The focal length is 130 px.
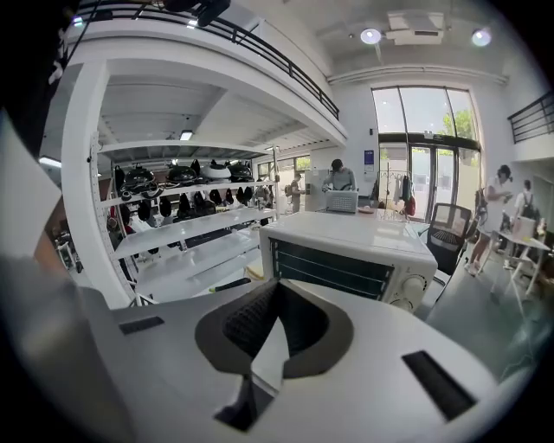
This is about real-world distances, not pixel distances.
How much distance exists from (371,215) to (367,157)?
10.511 feet

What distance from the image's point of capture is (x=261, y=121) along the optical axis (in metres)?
2.783

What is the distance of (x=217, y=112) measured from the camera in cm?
207.6

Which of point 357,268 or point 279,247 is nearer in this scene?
point 357,268

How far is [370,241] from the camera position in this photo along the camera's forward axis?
24.3cm

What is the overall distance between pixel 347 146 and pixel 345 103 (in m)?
1.682

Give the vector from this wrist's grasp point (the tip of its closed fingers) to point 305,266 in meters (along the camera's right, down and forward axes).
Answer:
(0.079, 0.086, 0.238)

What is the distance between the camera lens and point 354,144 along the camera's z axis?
12.232ft

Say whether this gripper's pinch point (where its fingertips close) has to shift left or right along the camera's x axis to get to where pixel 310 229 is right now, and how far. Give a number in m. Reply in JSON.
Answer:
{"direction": "right", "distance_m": 0.086}

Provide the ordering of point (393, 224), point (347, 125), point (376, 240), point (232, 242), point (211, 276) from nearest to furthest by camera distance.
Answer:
1. point (376, 240)
2. point (393, 224)
3. point (211, 276)
4. point (232, 242)
5. point (347, 125)

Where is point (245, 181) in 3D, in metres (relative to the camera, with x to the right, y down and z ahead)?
(-0.423, -0.426, 1.544)

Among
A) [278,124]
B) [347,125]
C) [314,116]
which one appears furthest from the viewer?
[347,125]

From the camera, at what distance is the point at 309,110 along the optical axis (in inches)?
83.04

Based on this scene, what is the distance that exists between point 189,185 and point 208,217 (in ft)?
2.052

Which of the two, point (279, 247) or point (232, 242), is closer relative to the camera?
point (279, 247)

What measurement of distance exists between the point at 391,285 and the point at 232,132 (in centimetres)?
414.6

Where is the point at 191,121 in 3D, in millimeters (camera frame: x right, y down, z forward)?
(-1869, -2004, 2094)

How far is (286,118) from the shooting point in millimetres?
2685

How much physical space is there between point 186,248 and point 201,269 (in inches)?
22.16

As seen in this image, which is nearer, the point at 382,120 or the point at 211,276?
the point at 211,276

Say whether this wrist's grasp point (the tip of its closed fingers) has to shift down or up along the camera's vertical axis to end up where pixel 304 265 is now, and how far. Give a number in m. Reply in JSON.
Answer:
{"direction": "down", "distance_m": 0.085}

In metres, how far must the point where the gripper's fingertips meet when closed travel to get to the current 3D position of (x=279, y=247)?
0.275

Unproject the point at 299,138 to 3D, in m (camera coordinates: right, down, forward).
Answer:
(0.713, -2.749, 4.234)

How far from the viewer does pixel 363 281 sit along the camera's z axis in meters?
0.254

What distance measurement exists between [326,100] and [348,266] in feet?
15.745

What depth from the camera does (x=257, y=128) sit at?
123.48 inches

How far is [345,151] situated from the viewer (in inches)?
156.14
